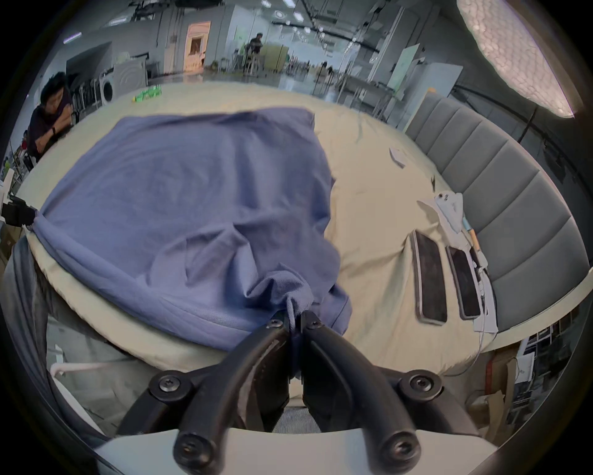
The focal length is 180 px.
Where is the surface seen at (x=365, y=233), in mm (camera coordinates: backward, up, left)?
(-240, 6, -98)

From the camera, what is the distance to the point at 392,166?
1.364 ft

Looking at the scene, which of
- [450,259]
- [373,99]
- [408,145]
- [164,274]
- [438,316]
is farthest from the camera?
[373,99]

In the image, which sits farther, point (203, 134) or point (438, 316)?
point (203, 134)

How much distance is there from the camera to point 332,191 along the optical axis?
0.902ft

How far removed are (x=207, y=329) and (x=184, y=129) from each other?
0.40 m

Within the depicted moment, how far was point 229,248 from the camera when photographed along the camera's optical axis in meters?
0.16

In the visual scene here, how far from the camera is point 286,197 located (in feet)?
0.75

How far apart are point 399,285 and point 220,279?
0.22m

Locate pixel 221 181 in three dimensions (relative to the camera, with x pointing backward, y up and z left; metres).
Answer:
(-0.223, 0.078, 0.104)

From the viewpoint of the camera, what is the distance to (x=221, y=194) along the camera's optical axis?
21.0cm

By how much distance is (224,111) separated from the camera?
0.38 m

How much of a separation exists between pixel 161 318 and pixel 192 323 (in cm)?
3.2

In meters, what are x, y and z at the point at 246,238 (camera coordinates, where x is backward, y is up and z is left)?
(-0.170, -0.001, 0.051)

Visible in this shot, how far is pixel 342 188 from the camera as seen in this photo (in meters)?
0.29

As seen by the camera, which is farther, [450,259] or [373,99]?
[373,99]

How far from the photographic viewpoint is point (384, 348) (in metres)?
0.15

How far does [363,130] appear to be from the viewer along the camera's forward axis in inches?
21.30

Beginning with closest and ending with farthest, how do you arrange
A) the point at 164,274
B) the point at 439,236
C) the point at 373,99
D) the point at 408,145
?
the point at 164,274 → the point at 439,236 → the point at 408,145 → the point at 373,99

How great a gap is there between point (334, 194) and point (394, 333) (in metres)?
0.22

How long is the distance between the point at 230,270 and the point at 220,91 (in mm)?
796

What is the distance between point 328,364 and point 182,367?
0.450 feet

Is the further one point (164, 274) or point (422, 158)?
point (422, 158)
